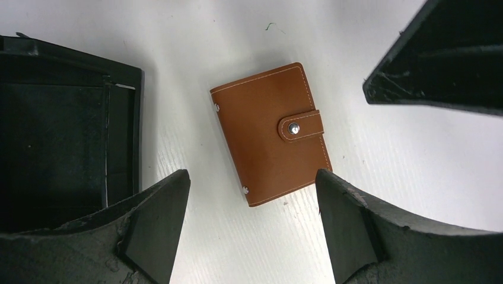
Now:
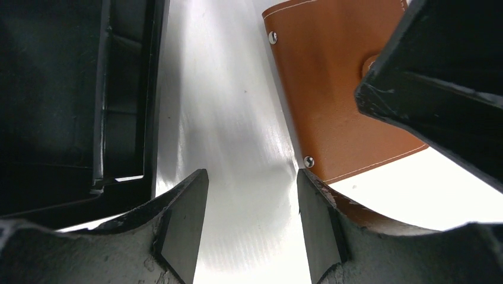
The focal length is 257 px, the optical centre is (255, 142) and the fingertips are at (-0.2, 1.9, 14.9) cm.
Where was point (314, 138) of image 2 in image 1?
[249, 173]
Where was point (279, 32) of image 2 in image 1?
[222, 103]
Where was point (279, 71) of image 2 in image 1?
[224, 130]
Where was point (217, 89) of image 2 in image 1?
[181, 145]
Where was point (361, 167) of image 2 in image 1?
[283, 191]
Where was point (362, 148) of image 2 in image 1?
[282, 178]
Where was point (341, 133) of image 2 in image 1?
[267, 169]
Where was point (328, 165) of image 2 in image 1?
[258, 192]
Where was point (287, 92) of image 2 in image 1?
[228, 145]
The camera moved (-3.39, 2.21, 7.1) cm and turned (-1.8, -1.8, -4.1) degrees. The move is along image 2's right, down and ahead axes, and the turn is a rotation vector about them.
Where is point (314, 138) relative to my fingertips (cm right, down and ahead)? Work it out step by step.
In image 1: (249, 173)
Lens distortion: small
Corrected for the turn = (249, 173) rotated by (1.8, 1.8, 4.1) degrees = (255, 165)
Shift in x = 255 - 314 = -59 px
Pixels from centre = 255 - 255 = 0 px
Depth = (focal length * move right - pixels from centre * move ahead) / shift = (257 * (-3.39) - 0 * 7.1) / (-59) = (-871.23 - 0) / (-59) = -871.23 / (-59) = 14.8 cm
Right of the camera = (x - centre x) * depth / focal length = (314 - 255) * 14.8 / 257 = 3.4 cm
Down from the camera = (y - centre y) * depth / focal length = (138 - 142) * 14.8 / 257 = -0.2 cm
From the fingertips = (right, down, depth) - fingertips = (3.4, -0.2, 14.8) - (-0.2, 1.9, 14.9) = (3.6, -2.1, -0.1) cm
Between the fingers? no
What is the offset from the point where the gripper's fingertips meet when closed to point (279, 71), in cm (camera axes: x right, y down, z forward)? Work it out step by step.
In image 1: (224, 130)
Lens distortion: small
Corrected for the turn = (224, 130) rotated by (1.8, 1.8, 4.1) degrees = (233, 120)
Shift in y = 120 - 71 = 49 px
Pixels from centre = 120 - 142 = -22 px
Depth = (focal length * move down - pixels from centre * move ahead) / shift = (257 * 2.21 - (-22) * 7.1) / 49 = (567.97 - (-156.2)) / 49 = 724.17 / 49 = 14.8 cm
Right of the camera = (x - centre x) * depth / focal length = (279 - 255) * 14.8 / 257 = 1.4 cm
Down from the camera = (y - centre y) * depth / focal length = (71 - 142) * 14.8 / 257 = -4.1 cm
From the fingertips = (right, down, depth) - fingertips = (1.4, -4.1, 14.8) - (-0.2, 1.9, 14.9) = (1.6, -6.0, -0.1) cm
Between the fingers? no
